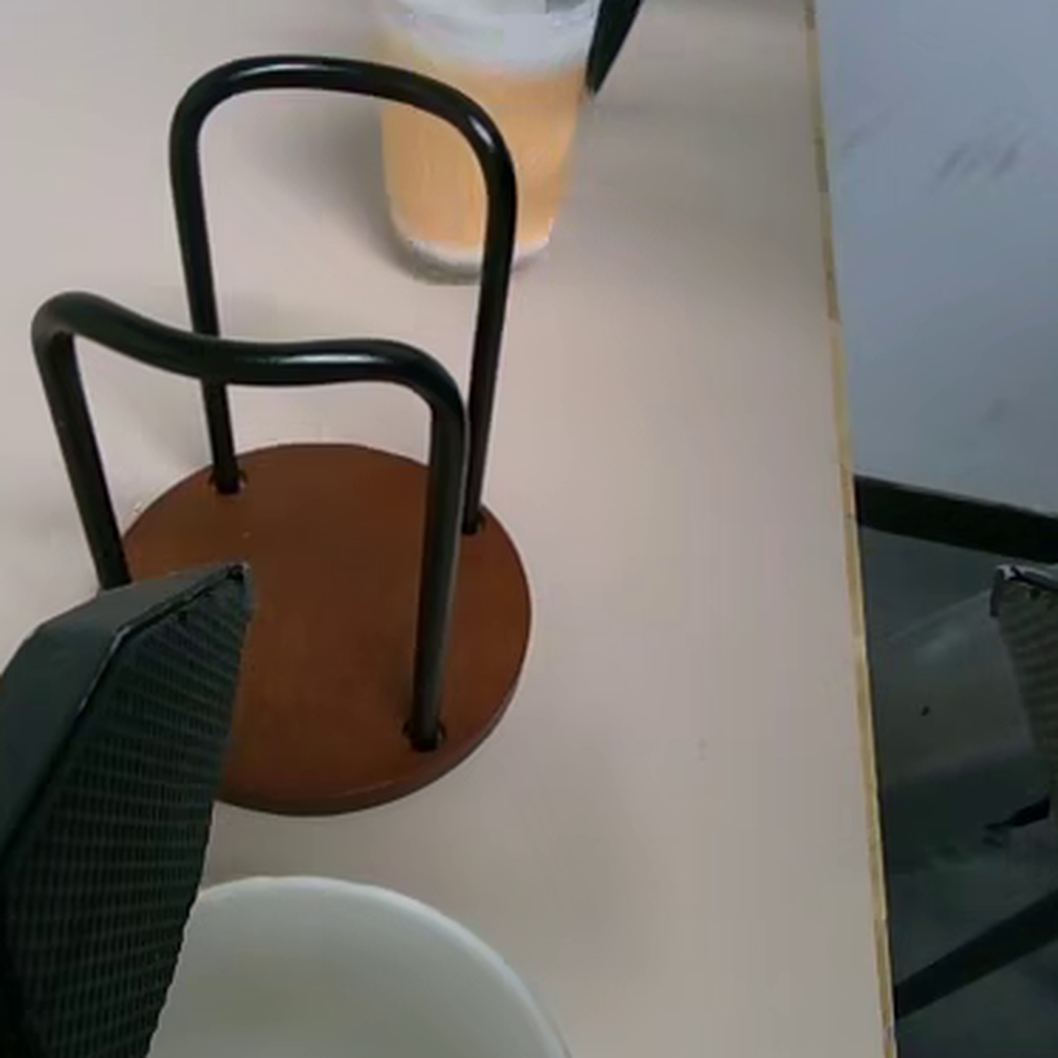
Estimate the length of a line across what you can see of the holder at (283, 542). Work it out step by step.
Physical size ≈ 15.3 cm
Opposite edges: (267, 57), (293, 812)
Apparent size = √((293 − 267)² + (812 − 57)²) = 755 px
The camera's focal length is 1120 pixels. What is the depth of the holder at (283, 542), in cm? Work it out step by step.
Depth = focal length × physical size / apparent size = 1120 × 15.3 / 755 = 22.7 cm
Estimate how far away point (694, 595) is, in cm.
29.2
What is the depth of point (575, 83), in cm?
31.2
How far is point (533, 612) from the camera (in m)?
0.28
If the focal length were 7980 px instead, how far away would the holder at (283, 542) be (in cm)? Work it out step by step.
Depth = focal length × physical size / apparent size = 7980 × 15.3 / 755 = 161.7 cm
